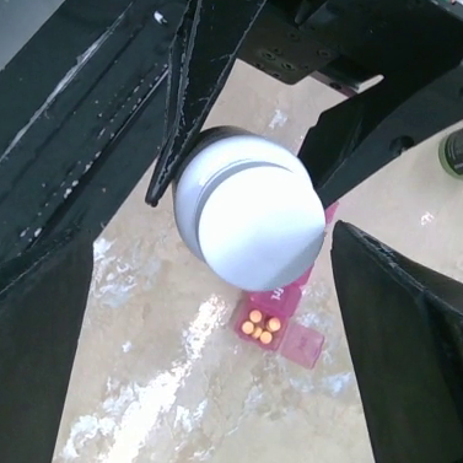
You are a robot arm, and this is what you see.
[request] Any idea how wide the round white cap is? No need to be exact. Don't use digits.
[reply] Four centimetres.
